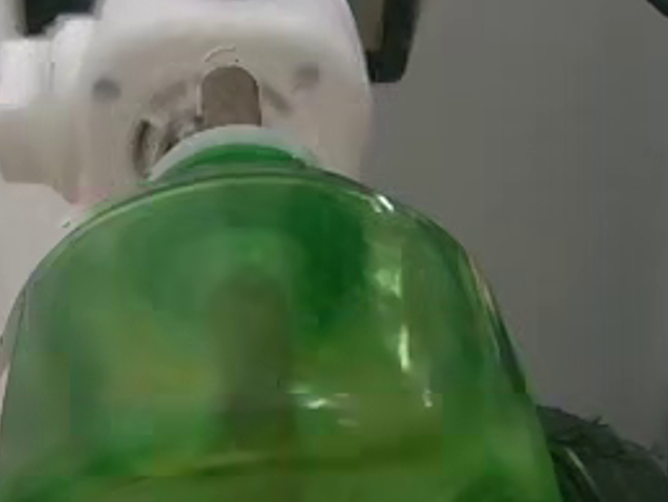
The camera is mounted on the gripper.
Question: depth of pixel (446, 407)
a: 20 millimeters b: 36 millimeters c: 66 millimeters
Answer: c

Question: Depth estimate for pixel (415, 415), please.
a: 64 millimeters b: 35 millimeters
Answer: a

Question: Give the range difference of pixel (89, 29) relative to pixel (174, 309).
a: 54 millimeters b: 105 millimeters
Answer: b

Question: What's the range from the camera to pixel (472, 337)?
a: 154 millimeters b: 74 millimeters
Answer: b

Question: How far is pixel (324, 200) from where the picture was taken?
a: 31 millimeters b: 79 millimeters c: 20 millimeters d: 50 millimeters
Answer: b

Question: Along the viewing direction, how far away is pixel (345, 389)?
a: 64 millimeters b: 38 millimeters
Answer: a

